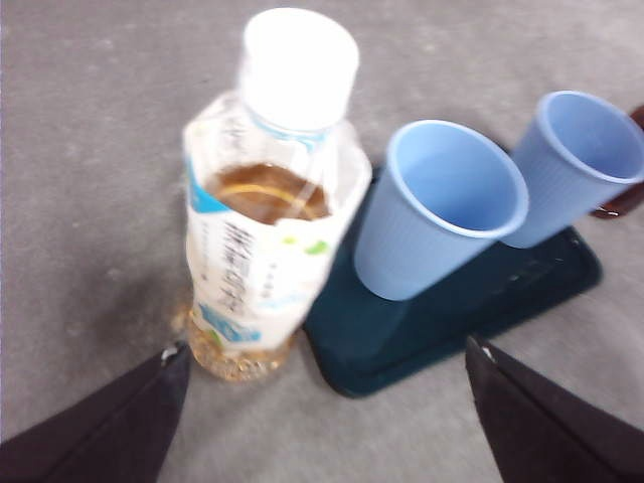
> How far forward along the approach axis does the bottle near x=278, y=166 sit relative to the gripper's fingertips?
about 3.5 centimetres
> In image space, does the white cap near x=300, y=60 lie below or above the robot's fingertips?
above
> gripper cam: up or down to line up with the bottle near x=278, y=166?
up
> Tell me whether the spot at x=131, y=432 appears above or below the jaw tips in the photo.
below
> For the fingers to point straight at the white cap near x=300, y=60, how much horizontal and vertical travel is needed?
0.9 centimetres left and 7.3 centimetres up
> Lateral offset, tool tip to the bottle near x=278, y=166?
1.7 centimetres left
